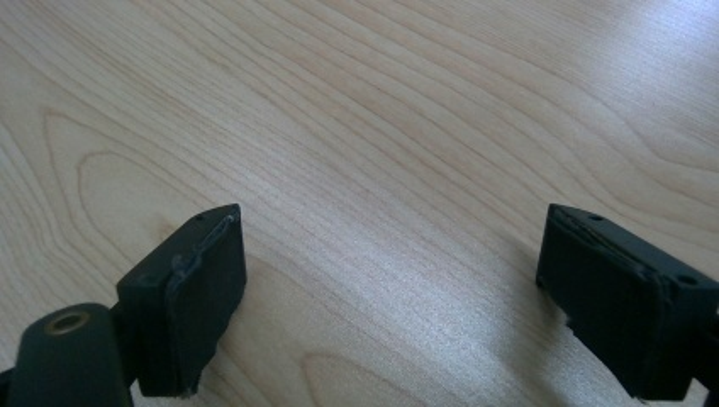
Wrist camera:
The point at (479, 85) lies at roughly 138 millimetres from the camera.
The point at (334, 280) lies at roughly 103 millimetres from the camera.
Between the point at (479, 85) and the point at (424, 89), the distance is 21 millimetres.
